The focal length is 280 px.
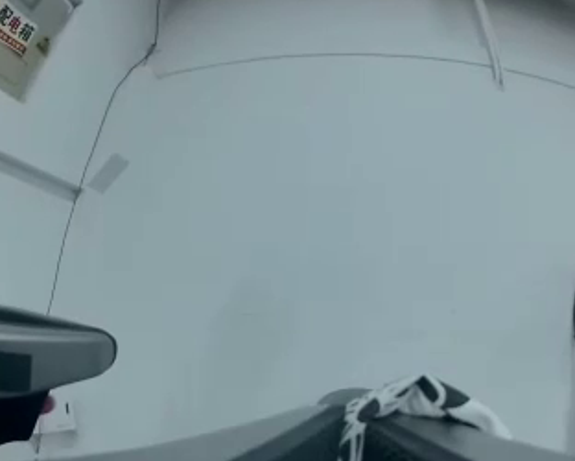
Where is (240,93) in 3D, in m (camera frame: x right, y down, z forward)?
(-0.228, -0.630, 1.261)

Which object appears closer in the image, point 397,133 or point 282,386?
point 282,386

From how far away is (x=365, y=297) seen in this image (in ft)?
2.974

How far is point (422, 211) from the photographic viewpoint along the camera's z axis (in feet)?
3.082

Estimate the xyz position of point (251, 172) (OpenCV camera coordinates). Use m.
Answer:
(-0.145, -0.232, 1.133)

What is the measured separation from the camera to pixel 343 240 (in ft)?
3.206

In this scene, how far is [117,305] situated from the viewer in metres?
1.125

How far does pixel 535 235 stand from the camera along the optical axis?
32.02 inches

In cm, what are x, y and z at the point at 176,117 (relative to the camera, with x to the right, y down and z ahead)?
(-54.0, -54.2, 131.1)

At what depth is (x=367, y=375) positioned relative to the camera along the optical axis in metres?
0.834

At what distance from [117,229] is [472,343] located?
1.534 metres

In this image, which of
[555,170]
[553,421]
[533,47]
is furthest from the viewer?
[533,47]

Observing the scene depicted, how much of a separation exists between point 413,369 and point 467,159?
2.741 ft

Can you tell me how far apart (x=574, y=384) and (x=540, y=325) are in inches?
12.25

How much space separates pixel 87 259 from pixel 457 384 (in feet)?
5.414

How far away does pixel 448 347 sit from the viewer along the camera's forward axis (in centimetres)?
79.3

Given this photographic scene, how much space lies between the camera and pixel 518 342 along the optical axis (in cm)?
73.1

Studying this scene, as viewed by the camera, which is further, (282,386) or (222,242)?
(222,242)

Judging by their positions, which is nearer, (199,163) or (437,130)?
(437,130)

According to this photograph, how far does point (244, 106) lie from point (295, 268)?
0.765 m

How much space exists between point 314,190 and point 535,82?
124.2 centimetres

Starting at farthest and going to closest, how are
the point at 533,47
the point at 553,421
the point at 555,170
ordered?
1. the point at 533,47
2. the point at 555,170
3. the point at 553,421

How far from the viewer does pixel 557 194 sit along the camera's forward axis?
82.7cm
